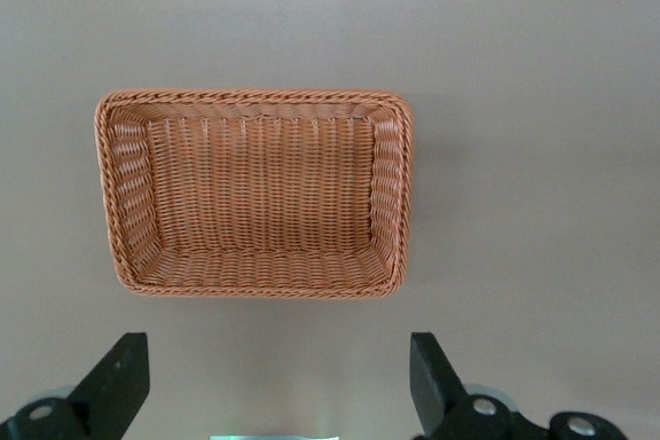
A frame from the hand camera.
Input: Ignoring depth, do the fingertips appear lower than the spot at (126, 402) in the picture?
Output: No.
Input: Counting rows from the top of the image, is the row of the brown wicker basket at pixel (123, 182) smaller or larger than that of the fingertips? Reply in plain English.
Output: The row number is smaller for the brown wicker basket at pixel (123, 182).
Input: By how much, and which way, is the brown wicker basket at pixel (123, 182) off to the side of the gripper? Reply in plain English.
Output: 20.2 cm left, roughly.
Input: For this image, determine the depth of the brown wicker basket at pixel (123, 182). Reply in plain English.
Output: Its depth is about 50.6 cm.
